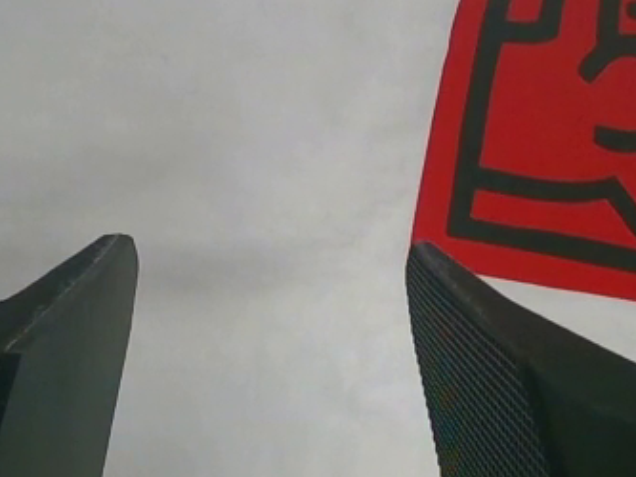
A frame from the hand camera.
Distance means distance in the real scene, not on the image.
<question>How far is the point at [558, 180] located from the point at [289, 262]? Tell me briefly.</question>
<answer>Around 9.2 cm.</answer>
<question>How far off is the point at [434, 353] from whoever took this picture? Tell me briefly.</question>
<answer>I'd estimate 12.4 cm.</answer>
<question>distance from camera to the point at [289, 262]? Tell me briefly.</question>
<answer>The depth is 23.6 cm.</answer>
